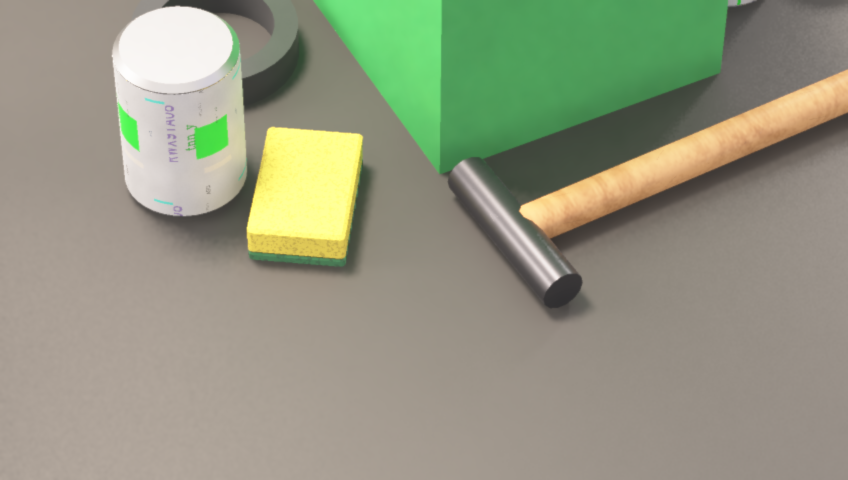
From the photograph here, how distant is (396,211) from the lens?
172.0cm

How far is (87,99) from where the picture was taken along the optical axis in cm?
178.5

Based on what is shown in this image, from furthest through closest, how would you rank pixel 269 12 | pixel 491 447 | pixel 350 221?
pixel 269 12
pixel 350 221
pixel 491 447

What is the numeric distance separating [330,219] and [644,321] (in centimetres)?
19.4

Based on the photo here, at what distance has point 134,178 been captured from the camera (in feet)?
5.594

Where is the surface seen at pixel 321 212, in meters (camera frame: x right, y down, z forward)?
(-0.060, -0.016, 1.683)

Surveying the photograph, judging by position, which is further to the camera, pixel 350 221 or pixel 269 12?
pixel 269 12

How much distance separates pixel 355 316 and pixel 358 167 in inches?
4.16

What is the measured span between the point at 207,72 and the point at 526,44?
0.195m

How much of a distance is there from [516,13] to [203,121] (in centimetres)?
19.4

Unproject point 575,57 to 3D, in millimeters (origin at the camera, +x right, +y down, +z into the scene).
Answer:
(92, -111, 1728)

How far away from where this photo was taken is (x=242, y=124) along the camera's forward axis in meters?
1.698

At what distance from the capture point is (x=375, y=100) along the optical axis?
1786mm

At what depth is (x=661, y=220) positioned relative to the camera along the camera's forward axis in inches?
67.53

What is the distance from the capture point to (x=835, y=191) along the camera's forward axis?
1.733m

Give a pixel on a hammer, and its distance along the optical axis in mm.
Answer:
(626, 184), 1704 mm

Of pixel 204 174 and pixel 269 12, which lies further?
pixel 269 12

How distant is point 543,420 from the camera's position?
63.29 inches
